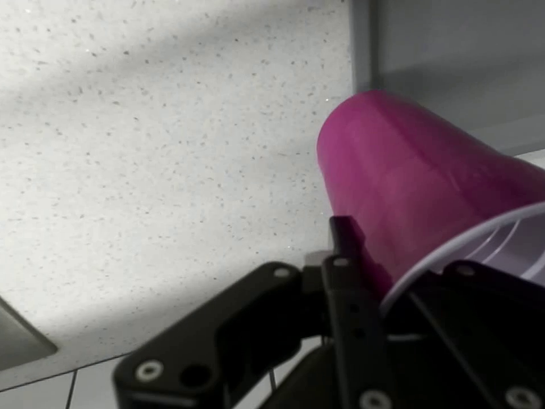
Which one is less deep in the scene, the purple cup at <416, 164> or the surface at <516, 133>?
The purple cup at <416, 164>
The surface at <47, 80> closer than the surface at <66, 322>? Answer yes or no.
Yes
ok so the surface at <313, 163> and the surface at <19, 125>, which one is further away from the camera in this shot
The surface at <313, 163>
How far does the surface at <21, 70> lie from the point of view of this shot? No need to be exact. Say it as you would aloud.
Two hundred thirty-three millimetres
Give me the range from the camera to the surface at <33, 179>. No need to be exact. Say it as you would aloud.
Two hundred eighty millimetres
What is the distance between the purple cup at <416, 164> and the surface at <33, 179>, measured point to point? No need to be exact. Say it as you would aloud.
Two hundred fifty-three millimetres
